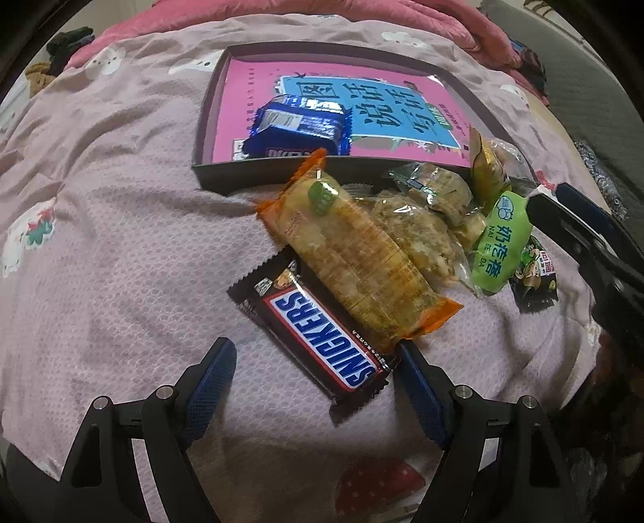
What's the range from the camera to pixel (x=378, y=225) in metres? ~0.105 meters.
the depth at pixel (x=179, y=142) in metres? ~0.149 meters.
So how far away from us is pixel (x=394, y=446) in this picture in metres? ~0.103 meters.
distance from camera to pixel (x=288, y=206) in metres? ~0.114 meters.
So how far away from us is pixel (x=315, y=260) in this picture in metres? ~0.113 meters.
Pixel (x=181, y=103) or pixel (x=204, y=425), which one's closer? Pixel (x=204, y=425).
